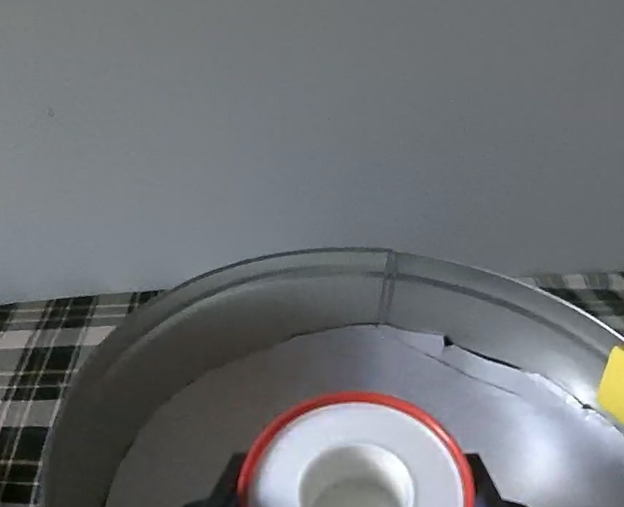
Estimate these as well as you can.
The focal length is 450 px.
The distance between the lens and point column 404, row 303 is 26.2 centimeters.
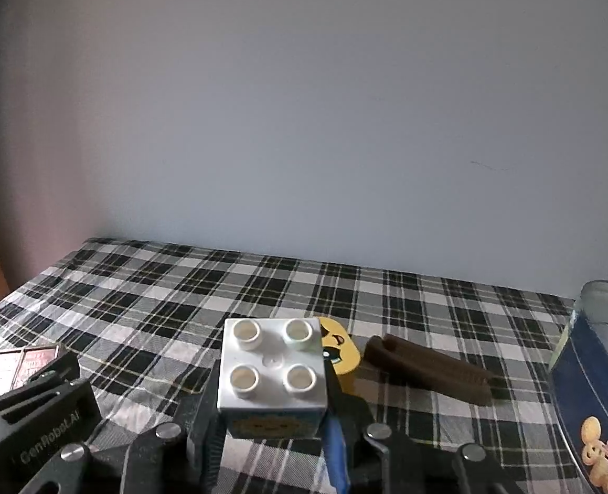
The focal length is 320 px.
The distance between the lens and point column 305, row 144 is 33.5 centimeters.
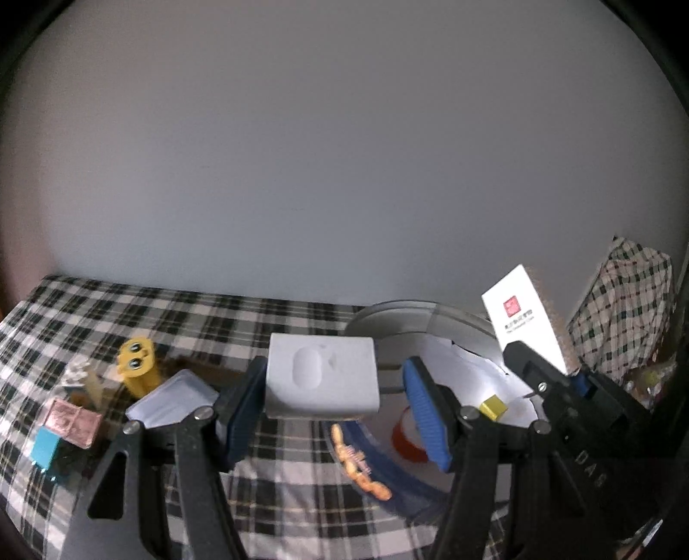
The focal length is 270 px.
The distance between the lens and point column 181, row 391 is 19.5 centimeters.
